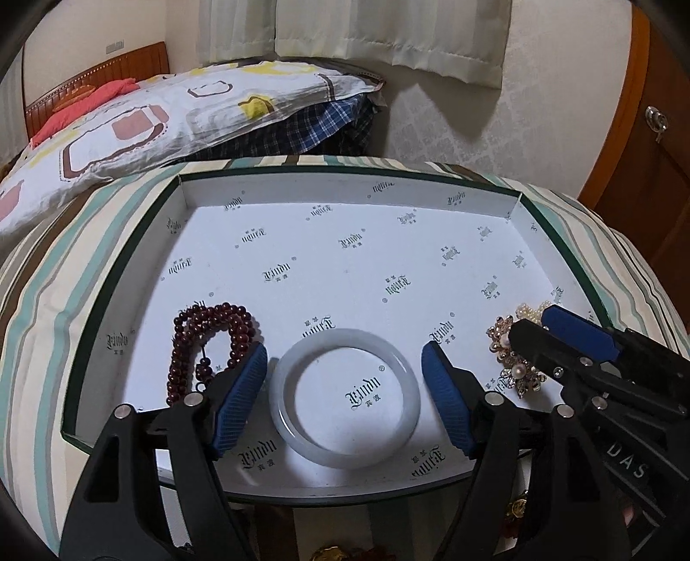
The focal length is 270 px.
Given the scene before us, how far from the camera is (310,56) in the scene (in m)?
0.692

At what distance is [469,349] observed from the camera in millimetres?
141

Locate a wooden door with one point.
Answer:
(647, 143)

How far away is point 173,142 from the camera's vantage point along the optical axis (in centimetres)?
38.1

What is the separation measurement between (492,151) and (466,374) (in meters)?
0.802

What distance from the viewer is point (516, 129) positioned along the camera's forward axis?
1.807 feet

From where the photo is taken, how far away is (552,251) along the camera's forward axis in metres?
0.183

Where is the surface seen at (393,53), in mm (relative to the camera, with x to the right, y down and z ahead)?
(147, -680, 577)

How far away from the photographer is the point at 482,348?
0.141 meters

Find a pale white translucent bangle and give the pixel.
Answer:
(345, 398)

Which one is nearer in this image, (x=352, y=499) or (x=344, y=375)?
(x=352, y=499)

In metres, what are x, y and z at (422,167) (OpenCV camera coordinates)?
(0.105, -0.150, 0.326)

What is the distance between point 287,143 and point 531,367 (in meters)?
0.700

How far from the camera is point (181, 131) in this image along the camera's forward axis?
0.394 meters

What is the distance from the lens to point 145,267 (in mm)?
144

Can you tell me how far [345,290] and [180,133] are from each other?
49.6 cm

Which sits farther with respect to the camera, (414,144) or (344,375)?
(414,144)

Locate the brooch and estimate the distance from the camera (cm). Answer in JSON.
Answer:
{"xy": [512, 367], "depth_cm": 12.5}

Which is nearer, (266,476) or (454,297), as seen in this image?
(266,476)

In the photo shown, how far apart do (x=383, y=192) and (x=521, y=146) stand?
67.0 centimetres
